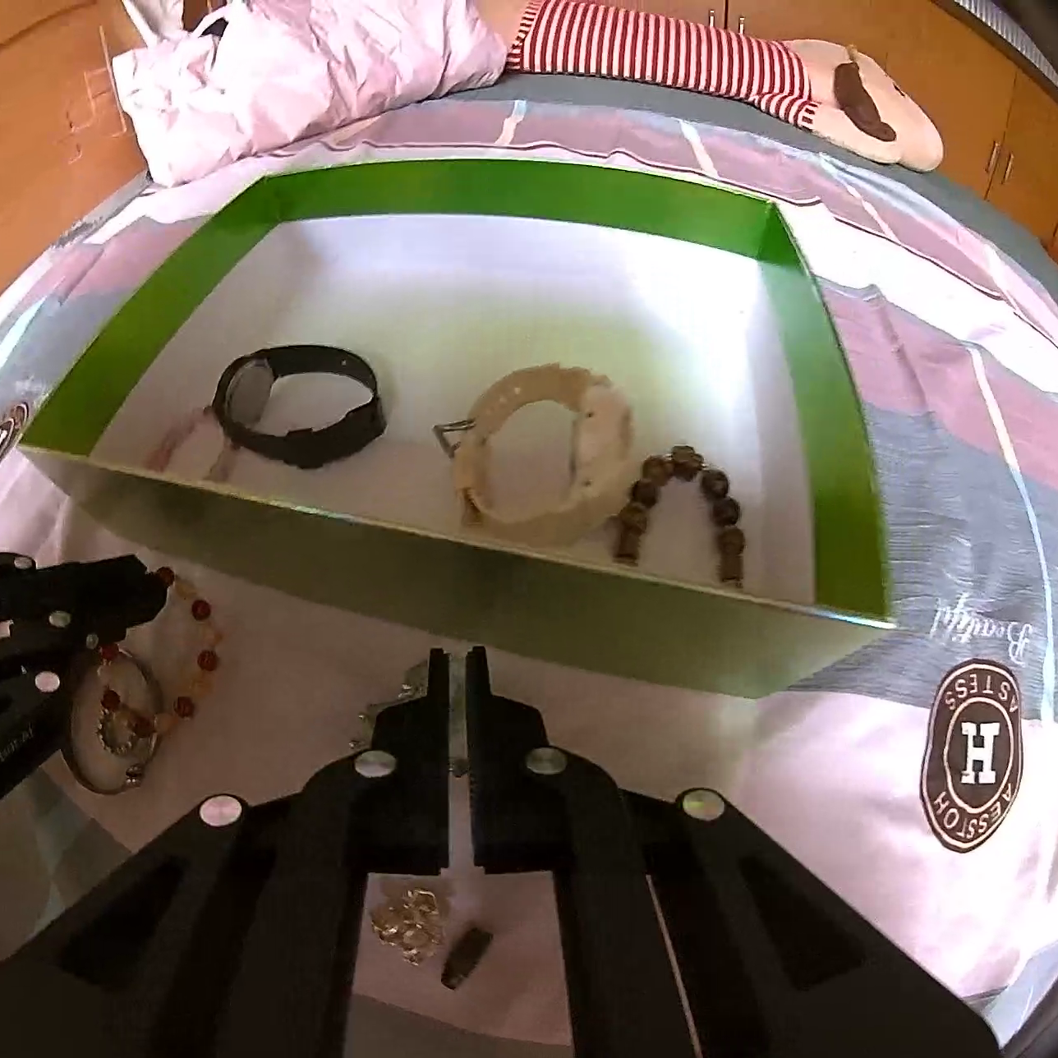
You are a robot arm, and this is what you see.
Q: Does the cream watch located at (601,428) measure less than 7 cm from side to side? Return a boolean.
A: True
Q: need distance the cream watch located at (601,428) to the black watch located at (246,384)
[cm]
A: 14.7 cm.
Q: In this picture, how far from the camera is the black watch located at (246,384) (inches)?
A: 7.7 in.
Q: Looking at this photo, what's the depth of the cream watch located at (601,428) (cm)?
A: 14.2 cm.
